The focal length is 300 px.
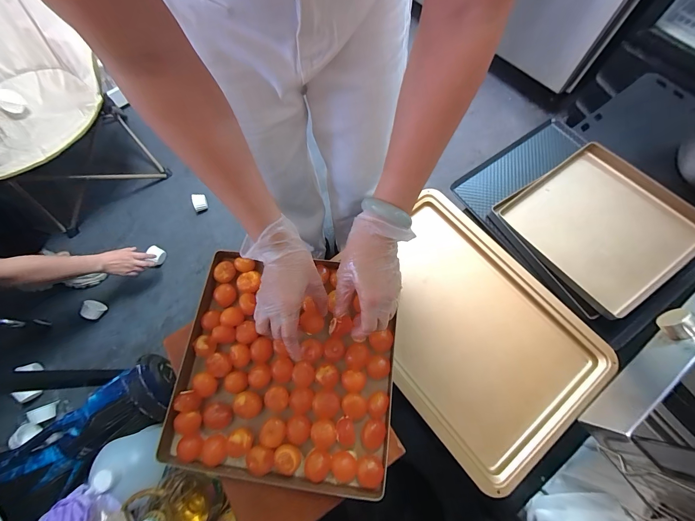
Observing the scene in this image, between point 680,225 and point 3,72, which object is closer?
point 680,225

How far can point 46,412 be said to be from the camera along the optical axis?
1057mm

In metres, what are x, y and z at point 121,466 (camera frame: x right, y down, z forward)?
(-0.551, 0.501, 0.736)

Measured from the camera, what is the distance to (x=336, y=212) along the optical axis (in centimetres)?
82.9

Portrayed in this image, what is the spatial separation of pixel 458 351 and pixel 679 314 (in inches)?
12.16

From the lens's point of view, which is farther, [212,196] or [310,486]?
[212,196]

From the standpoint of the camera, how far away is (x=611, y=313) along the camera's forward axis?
0.539 metres

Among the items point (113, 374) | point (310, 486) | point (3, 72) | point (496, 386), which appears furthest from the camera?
point (3, 72)

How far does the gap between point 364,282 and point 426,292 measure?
33.0 centimetres

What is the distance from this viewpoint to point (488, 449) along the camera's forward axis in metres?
0.499

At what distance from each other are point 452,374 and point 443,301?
14.3 centimetres

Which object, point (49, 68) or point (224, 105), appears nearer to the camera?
point (224, 105)

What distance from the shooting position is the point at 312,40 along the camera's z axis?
1.288ft

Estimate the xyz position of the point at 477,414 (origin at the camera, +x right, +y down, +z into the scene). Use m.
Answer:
(0.228, 0.269, 0.529)

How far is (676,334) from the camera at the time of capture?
15.23 inches

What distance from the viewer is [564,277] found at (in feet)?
1.911

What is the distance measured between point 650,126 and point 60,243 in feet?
6.631

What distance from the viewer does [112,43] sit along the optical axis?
22.8 centimetres

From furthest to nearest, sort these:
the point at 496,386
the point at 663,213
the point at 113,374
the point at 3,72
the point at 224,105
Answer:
1. the point at 3,72
2. the point at 113,374
3. the point at 663,213
4. the point at 496,386
5. the point at 224,105

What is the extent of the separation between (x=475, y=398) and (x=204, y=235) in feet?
3.548

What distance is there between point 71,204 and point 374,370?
1443 millimetres

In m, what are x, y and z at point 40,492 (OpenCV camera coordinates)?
(-0.871, 0.660, 0.858)

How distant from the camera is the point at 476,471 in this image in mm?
479
